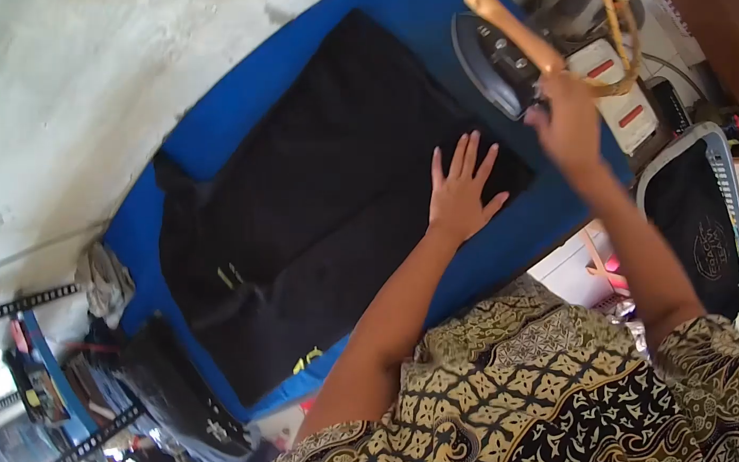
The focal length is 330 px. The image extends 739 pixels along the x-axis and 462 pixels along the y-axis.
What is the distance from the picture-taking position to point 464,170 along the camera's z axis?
0.471m

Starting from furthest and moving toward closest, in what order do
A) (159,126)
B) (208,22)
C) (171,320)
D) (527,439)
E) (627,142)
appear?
(171,320) → (159,126) → (627,142) → (208,22) → (527,439)

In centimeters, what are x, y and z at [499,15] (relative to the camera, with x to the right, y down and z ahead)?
(17.0, -29.2, 34.5)

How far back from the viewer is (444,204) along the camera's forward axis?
46.5 centimetres

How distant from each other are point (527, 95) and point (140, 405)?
110.0 centimetres

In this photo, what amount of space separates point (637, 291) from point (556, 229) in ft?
0.784

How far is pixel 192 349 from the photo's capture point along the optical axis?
0.615 m

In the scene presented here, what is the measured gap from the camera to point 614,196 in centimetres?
27.8

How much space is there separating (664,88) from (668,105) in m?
0.080

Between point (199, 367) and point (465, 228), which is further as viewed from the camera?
point (199, 367)

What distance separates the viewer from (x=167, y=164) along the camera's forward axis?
1.850 ft

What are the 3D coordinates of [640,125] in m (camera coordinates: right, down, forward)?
(0.518, -0.203, 0.440)

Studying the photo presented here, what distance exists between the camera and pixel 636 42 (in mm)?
302

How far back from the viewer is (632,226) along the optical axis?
0.255 m

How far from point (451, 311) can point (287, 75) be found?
0.475m

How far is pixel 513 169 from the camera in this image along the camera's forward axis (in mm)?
465

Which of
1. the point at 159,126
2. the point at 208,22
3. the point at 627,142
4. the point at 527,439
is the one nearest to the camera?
the point at 527,439

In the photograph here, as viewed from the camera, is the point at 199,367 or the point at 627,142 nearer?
the point at 627,142

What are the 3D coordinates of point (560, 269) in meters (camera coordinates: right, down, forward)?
(0.754, 0.160, 1.130)

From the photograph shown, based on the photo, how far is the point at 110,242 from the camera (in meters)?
0.649

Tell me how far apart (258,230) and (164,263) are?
272 mm

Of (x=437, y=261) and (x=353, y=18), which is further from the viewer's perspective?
(x=353, y=18)

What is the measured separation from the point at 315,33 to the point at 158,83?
0.934 feet
